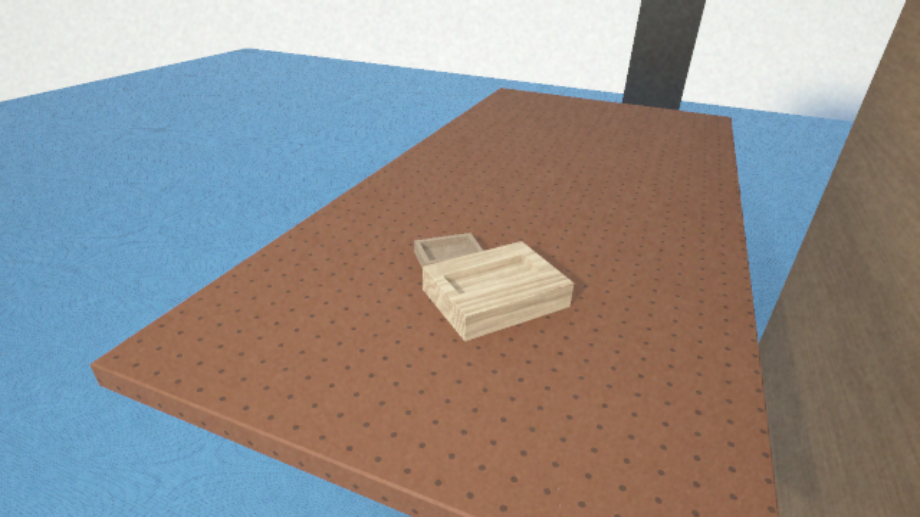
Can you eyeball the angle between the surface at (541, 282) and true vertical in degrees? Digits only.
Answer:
90
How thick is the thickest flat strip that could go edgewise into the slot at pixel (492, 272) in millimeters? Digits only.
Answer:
38
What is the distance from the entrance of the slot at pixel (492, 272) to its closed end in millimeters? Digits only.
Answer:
11
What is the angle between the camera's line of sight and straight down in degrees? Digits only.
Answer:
58
